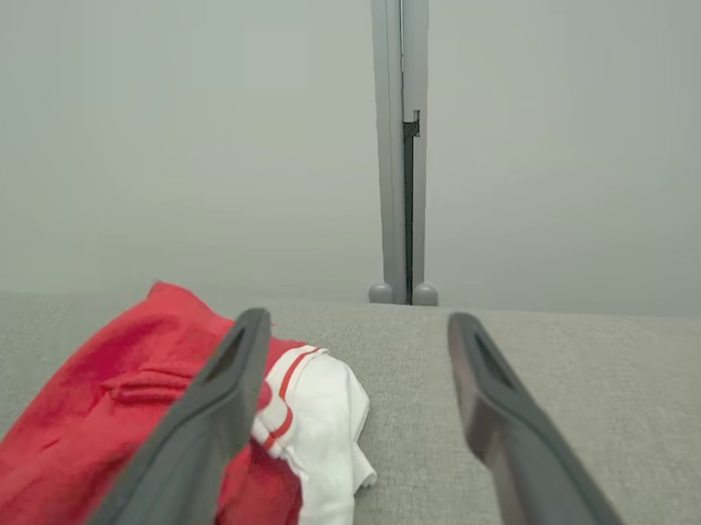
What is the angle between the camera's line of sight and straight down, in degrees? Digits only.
67
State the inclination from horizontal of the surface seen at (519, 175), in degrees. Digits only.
89
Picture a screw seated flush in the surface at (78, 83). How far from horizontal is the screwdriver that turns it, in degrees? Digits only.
0
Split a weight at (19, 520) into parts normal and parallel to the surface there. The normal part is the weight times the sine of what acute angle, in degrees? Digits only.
35
